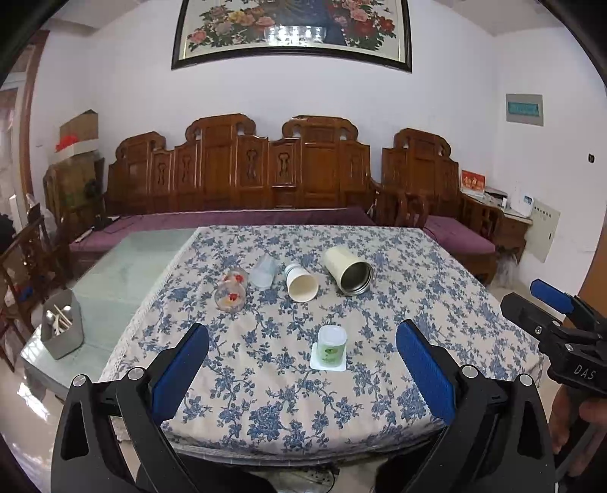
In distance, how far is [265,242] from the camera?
803 millimetres

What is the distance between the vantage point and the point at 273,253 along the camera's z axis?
726 mm

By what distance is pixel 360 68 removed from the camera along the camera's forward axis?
4.021 ft

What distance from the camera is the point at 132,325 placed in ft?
1.337

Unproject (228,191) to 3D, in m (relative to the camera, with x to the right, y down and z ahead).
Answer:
(-0.509, -0.454, 1.492)

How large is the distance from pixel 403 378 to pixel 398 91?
71.40 inches

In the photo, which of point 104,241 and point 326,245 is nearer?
point 326,245

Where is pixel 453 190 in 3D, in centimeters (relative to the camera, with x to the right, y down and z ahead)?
(121.5, -53.9, 154.0)

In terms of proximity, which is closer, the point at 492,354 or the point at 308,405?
the point at 308,405

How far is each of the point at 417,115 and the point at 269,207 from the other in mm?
1338

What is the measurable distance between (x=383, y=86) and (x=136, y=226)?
1982mm

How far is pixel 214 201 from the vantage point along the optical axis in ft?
4.933

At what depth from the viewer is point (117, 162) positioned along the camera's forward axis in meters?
1.351

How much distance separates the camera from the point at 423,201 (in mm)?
1026

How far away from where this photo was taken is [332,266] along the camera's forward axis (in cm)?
57.7

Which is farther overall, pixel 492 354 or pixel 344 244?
pixel 344 244

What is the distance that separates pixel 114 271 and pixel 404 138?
1865mm

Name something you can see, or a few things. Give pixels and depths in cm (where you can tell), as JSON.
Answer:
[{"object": "flowered cloth", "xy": [417, 288], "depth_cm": 57.9}, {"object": "grey utensil box", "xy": [63, 324]}, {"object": "clear plastic cup", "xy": [264, 270]}, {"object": "white square coaster", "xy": [339, 366], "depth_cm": 37.1}, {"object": "cream metal tumbler", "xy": [348, 270]}, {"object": "green cup", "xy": [331, 342], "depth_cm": 34.7}]
